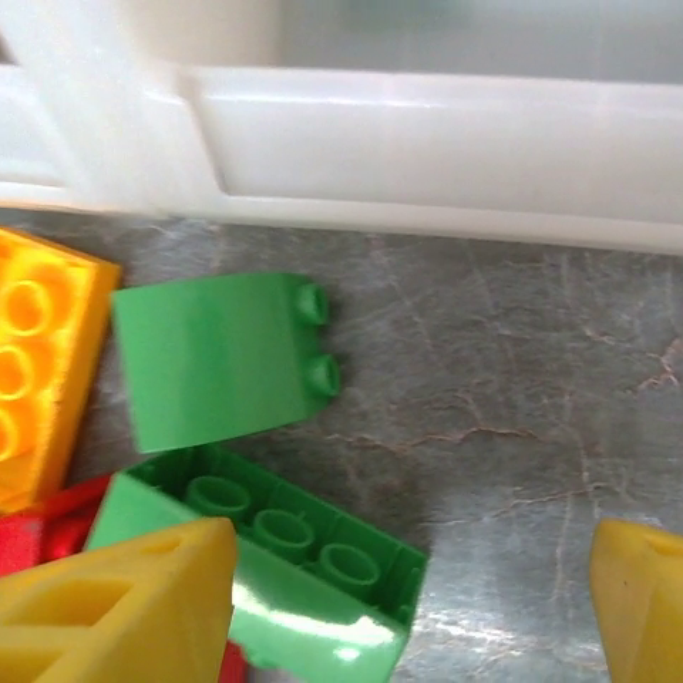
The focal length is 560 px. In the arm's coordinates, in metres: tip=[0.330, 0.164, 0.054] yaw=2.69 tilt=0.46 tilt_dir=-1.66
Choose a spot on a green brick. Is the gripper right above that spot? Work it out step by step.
Green brick: pixel (281, 561)
Going straight down, the gripper lands at: (442, 484)
Error right in the picture ≈ -0.026 m
Error up in the picture ≈ -0.006 m
Picture right, in the arm's axes = (cos(yaw), sin(yaw)) = (cos(2.69), sin(2.69)) = (-0.900, 0.436)
Picture up, in the arm's axes = (-sin(yaw), cos(yaw)) = (-0.436, -0.900)
Move = error right · picture right + error up · picture up = -0.026 · (-0.900, 0.436) + (-0.006) · (-0.436, -0.900) = (0.026, -0.006) m
Target = tip + move = (0.330, 0.164) + (0.026, -0.006) = (0.356, 0.158) m
Distance to move = √(0.026² + (-0.006)²) = 0.027 m
Lined up (within 0.02 m)? 0.027 ≥ 0.02, so no
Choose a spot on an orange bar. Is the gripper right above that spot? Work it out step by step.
Orange bar: pixel (16, 370)
Going straight down, the gripper lands at: (442, 484)
Error right in the picture ≈ -0.100 m
Error up in the picture ≈ 0.027 m
Picture right, in the arm's axes = (cos(yaw), sin(yaw)) = (cos(2.69), sin(2.69)) = (-0.900, 0.436)
Picture up, in the arm's axes = (-sin(yaw), cos(yaw)) = (-0.436, -0.900)
Move = error right · picture right + error up · picture up = -0.100 · (-0.900, 0.436) + 0.027 · (-0.436, -0.900) = (0.078, -0.068) m
Target = tip + move = (0.330, 0.164) + (0.078, -0.068) = (0.408, 0.096) m
Distance to move = √(0.078² + (-0.068)²) = 0.103 m
Lined up (within 0.02 m)? 0.103 ≥ 0.02, so no
